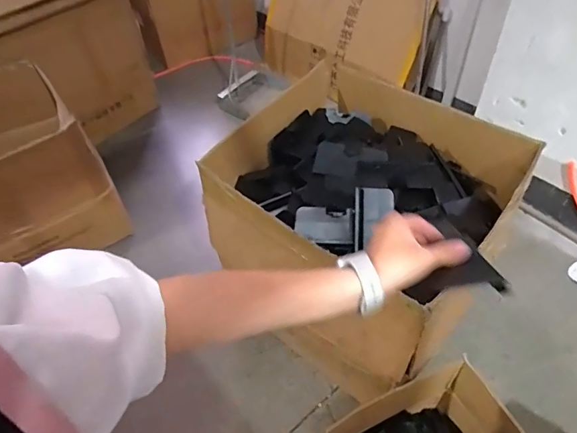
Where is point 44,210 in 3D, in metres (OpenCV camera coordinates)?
(-0.591, -0.014, 1.090)

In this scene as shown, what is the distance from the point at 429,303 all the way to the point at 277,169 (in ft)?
1.703

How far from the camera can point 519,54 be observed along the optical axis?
1.228 meters

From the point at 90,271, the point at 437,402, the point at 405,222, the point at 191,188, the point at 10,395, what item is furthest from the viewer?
the point at 191,188

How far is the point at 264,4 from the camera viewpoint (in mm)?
2015

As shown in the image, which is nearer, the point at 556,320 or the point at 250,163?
the point at 250,163

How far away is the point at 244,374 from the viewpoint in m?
1.122

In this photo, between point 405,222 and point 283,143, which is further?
point 283,143

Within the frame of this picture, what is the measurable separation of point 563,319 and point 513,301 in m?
0.143

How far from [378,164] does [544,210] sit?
2.468 feet

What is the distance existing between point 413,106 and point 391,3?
56.0 cm

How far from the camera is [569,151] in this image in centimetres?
127.5

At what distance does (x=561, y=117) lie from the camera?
4.094 feet

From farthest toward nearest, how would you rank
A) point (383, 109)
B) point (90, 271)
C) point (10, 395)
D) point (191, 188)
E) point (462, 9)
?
1. point (191, 188)
2. point (462, 9)
3. point (383, 109)
4. point (90, 271)
5. point (10, 395)

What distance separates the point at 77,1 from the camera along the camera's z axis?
124.8cm

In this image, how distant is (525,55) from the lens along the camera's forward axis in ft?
4.010

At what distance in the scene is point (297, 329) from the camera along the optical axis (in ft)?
3.368

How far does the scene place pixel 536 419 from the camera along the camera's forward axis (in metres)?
1.040

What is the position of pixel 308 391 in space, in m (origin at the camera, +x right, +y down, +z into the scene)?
(0.051, 0.440, 1.121)

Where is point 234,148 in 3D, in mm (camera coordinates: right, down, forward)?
(-121, -152, 997)

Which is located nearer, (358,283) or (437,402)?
(358,283)

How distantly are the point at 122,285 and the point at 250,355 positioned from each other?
871 mm

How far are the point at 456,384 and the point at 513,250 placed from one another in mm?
533
